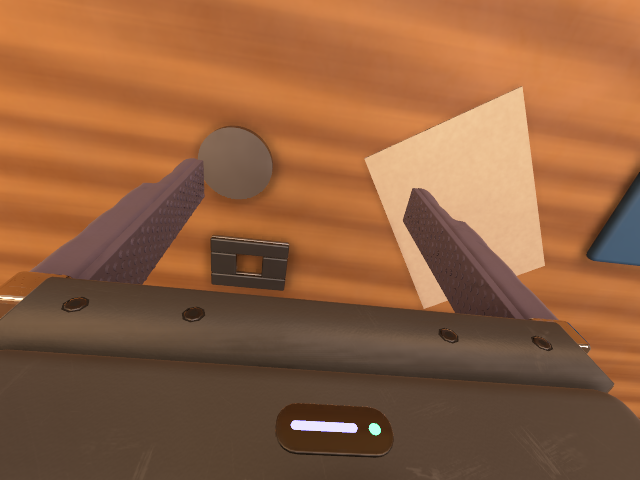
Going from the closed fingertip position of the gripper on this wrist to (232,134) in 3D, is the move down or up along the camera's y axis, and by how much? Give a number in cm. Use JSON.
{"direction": "up", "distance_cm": 5.8}

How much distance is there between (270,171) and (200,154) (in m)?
0.061

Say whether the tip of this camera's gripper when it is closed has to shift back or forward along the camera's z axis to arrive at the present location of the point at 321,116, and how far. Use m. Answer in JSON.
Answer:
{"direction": "forward", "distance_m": 0.069}

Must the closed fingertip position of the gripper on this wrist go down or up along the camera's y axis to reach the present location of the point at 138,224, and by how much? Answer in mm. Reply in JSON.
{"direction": "down", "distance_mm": 25}

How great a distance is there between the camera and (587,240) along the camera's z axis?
1.150ft

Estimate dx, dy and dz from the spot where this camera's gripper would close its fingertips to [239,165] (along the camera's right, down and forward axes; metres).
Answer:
(-0.064, -0.035, 0.079)

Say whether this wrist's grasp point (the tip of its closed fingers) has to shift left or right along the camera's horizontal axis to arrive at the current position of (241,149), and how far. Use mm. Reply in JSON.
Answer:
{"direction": "left", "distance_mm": 60}

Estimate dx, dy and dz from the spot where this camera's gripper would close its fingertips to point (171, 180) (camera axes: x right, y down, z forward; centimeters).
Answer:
(-6.5, 0.1, -4.8)

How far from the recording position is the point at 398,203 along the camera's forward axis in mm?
317

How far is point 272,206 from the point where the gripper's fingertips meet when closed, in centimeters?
11.5

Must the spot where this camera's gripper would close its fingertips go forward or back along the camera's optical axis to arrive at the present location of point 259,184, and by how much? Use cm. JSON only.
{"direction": "forward", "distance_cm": 8.8}

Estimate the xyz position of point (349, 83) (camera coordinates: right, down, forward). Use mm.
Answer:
(24, -127, 263)

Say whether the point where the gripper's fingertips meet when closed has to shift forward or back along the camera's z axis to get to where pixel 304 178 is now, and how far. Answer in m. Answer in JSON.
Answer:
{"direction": "forward", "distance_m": 0.096}

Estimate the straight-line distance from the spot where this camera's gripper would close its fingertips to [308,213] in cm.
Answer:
11.4

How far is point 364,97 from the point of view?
10.59 inches

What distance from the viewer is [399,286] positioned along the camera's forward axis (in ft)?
1.217

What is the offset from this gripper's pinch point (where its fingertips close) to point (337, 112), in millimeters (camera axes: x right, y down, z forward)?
(22, -77, 68)

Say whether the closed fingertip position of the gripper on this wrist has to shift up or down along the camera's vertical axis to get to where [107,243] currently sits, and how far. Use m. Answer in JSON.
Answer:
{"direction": "down", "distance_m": 0.031}

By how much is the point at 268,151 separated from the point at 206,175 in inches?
2.36

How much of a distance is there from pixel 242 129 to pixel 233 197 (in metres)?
0.062
